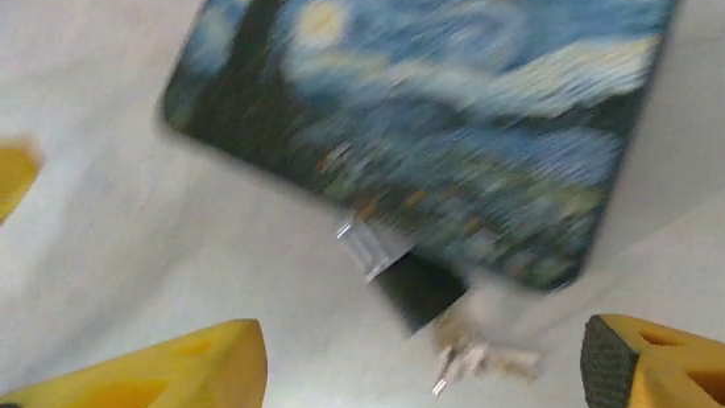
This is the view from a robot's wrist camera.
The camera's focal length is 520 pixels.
Would the key at (492, 361) be on the right or left hand side of a person facing the camera head-on?
Left
Which side edge, left or right, could the key at (492, 361) reach with the shorter sideways trip?
Right
